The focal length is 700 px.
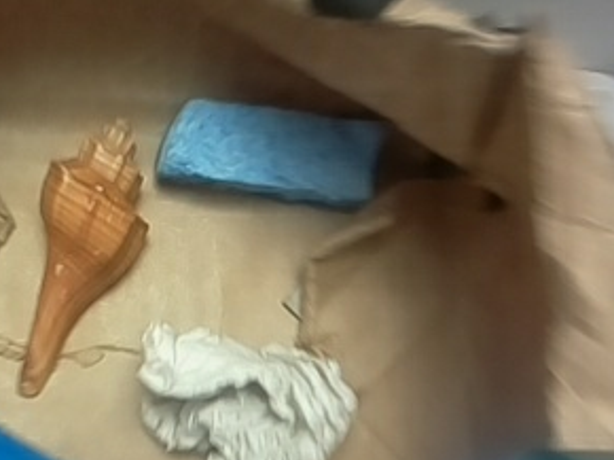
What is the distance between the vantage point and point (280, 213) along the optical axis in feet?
0.776

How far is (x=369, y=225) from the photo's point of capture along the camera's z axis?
0.769ft

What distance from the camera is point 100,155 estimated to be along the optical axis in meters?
0.213

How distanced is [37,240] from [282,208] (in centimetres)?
8.2

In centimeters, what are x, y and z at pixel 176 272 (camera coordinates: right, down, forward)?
(-4.1, 1.3, 22.3)

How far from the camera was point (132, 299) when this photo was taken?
0.217m

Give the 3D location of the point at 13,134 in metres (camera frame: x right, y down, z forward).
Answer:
(-0.096, -0.033, 0.223)

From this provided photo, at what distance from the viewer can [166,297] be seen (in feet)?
0.721

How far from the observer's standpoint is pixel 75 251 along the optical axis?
0.205 metres

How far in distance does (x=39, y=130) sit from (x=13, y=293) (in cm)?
5.6

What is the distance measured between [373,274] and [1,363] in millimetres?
122

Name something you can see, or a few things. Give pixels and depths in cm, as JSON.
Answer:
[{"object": "blue sponge", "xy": [272, 155], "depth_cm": 23.1}]

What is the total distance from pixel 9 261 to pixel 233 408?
86 millimetres

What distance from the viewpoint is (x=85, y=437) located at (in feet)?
0.656

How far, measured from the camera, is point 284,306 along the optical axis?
0.743 ft
